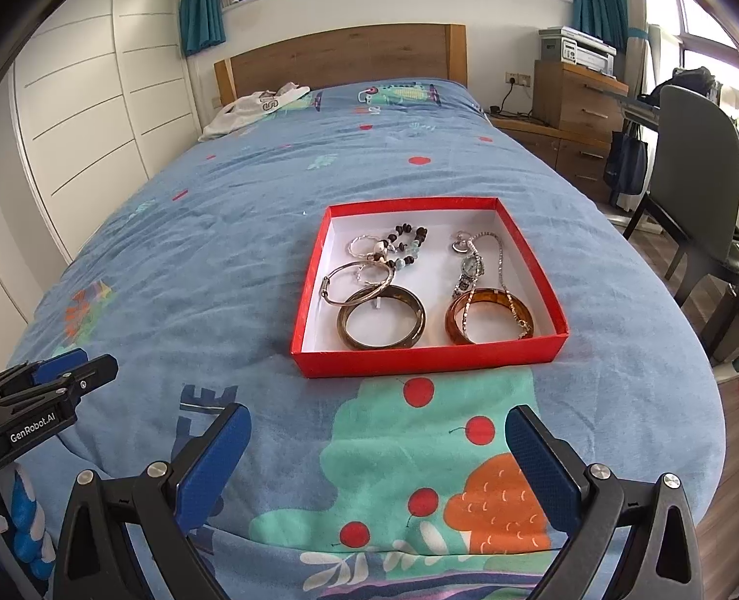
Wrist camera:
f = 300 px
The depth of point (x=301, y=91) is 1.3 m.
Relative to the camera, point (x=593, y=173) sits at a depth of 1.3 m.
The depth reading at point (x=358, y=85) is 1.3 m.
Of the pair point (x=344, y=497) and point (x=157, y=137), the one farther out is point (x=157, y=137).
